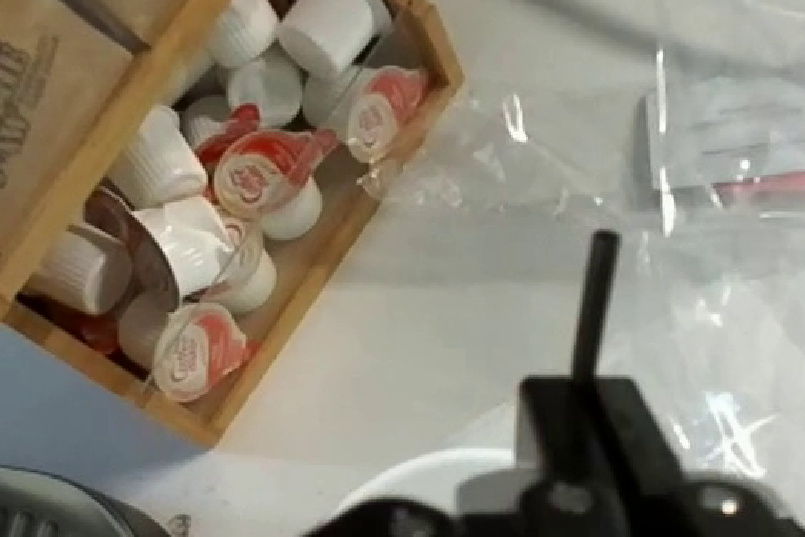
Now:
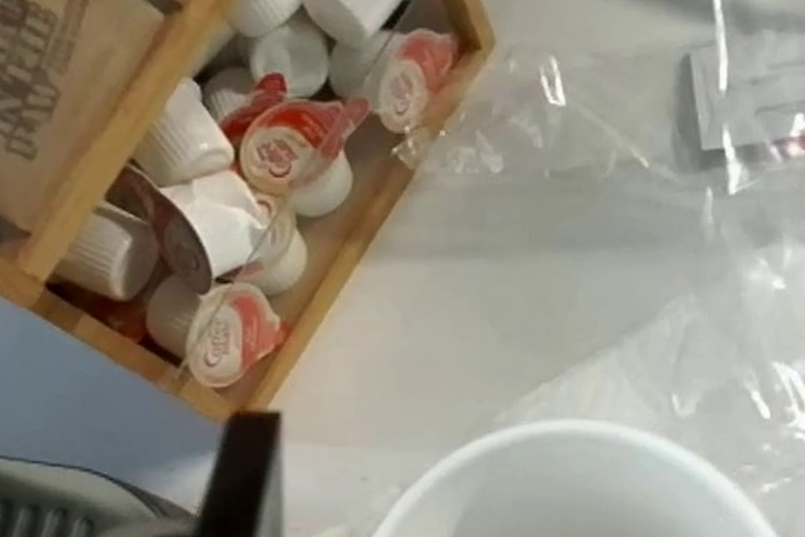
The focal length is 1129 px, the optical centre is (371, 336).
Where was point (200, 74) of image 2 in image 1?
[179, 102]
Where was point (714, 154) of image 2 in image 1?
[658, 195]
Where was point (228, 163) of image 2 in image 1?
[201, 188]
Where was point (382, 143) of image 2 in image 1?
[349, 173]
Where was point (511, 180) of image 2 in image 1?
[470, 212]
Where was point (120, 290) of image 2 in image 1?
[94, 305]
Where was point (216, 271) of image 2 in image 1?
[183, 291]
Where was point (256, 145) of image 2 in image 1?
[229, 171]
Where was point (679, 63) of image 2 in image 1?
[636, 105]
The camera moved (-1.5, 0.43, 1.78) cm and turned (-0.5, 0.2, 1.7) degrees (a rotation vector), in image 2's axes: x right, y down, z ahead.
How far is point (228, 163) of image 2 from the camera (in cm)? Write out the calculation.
In image 1: (201, 188)
Lens distortion: small
Corrected for the turn = (201, 188) rotated by (0.5, -0.2, -1.7) degrees = (192, 183)
Parallax in x = 192 - 228 = -36 px
Pixels from centre = 192 - 371 = -179 px
Depth = (focal length · move right - pixels from centre · move ahead) / parallax = (1129 · (-1.5) - (-179) · 1.78) / (-36) = (-1693.5 - (-318.62)) / (-36) = -1374.88 / (-36) = 38.2 cm
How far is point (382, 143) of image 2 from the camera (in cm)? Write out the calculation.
In image 1: (349, 173)
Lens distortion: small
Corrected for the turn = (349, 173) rotated by (0.5, -0.2, -1.7) degrees = (340, 164)
Parallax in x = 340 - 382 = -42 px
Pixels from centre = 340 - 371 = -31 px
Depth = (focal length · move right - pixels from centre · move ahead) / parallax = (1129 · (-1.5) - (-31) · 1.78) / (-42) = (-1693.5 - (-55.18)) / (-42) = -1638.32 / (-42) = 39.0 cm
